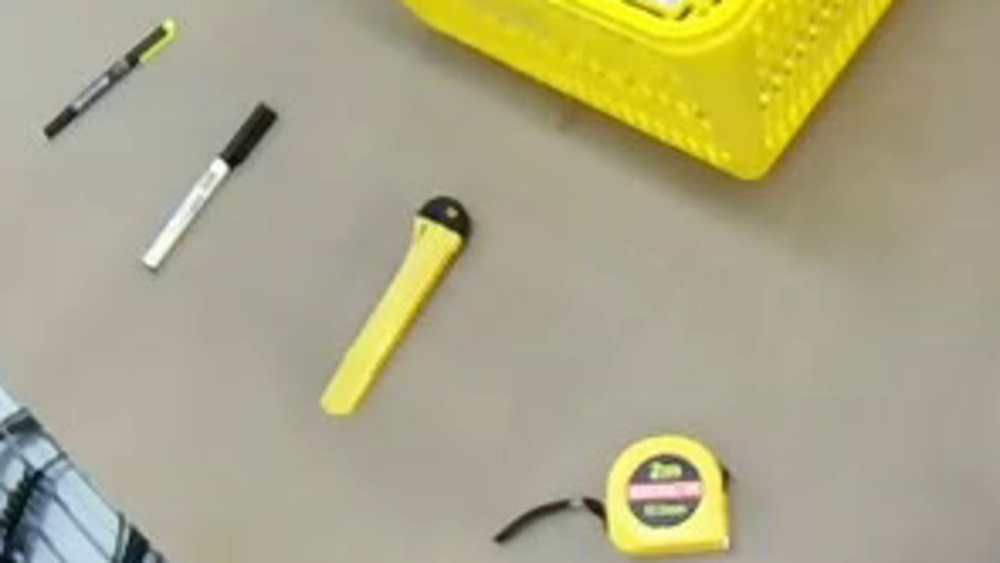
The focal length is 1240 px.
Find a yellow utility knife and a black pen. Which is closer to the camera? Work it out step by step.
Yellow utility knife: at (442, 225), depth ≈ 72.0 cm
Black pen: at (164, 32), depth ≈ 89.5 cm
Comparison: 72.0 < 89.5
Closer to the camera: yellow utility knife
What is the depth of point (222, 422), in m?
0.717
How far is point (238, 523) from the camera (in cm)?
68.1
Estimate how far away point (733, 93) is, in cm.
58.4
